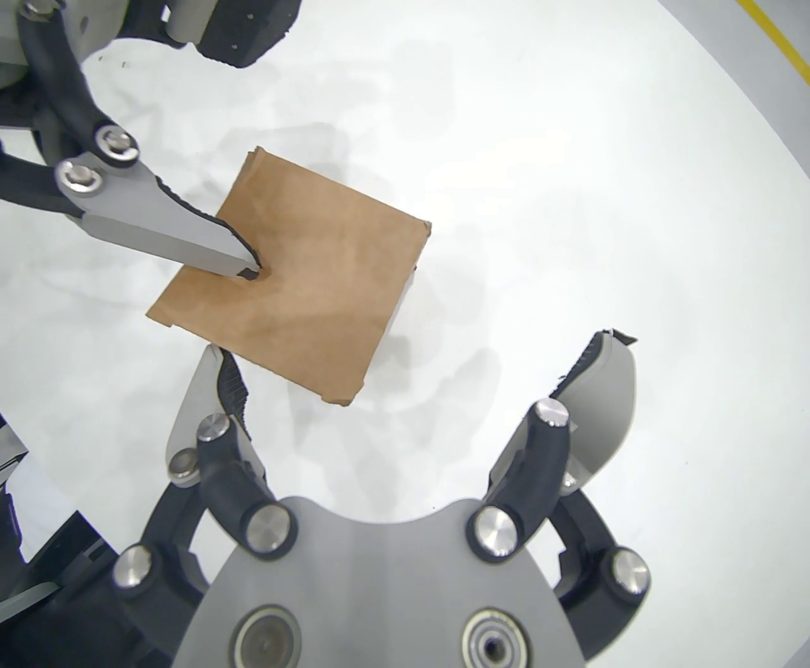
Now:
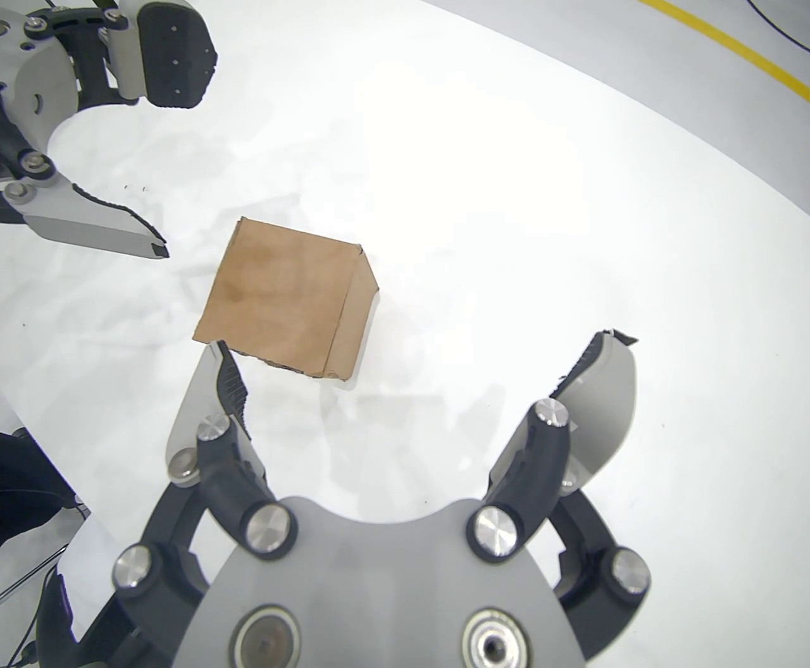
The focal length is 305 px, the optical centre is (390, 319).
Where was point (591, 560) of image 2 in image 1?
on the gripper
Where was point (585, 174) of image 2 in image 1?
[684, 170]
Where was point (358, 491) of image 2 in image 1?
[363, 488]
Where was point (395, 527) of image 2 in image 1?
on the gripper
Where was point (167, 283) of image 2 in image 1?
hidden
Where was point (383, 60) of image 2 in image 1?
out of view
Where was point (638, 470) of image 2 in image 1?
[652, 503]
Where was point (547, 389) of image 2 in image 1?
hidden
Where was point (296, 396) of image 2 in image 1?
hidden
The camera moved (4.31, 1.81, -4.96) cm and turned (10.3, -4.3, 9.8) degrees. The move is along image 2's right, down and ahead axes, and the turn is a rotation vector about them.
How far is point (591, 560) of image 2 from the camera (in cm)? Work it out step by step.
Match in image 1: it moves with the camera, so can't triangulate
Depth ≈ 6.6 cm
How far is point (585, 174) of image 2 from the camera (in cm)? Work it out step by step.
Match in image 1: (684, 170)
Lens distortion: too large to triangulate
Depth ≈ 25.8 cm
